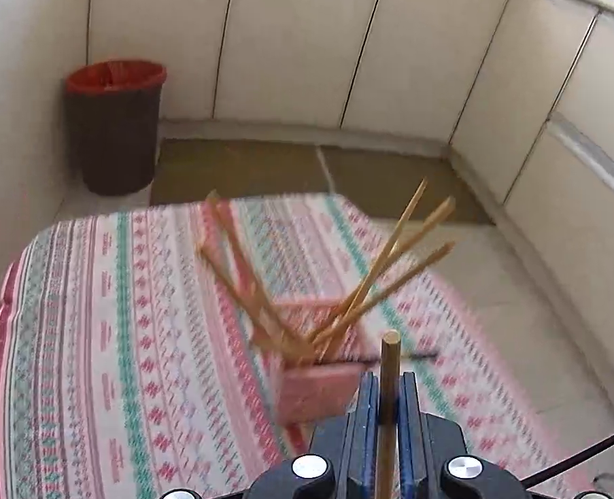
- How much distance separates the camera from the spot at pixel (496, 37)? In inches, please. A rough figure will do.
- 43 in
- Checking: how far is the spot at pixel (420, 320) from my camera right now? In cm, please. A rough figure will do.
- 50 cm
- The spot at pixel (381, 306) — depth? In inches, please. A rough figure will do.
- 20 in
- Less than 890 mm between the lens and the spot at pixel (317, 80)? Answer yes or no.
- no
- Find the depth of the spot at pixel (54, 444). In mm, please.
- 310 mm
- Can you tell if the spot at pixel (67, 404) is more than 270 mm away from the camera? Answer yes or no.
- yes
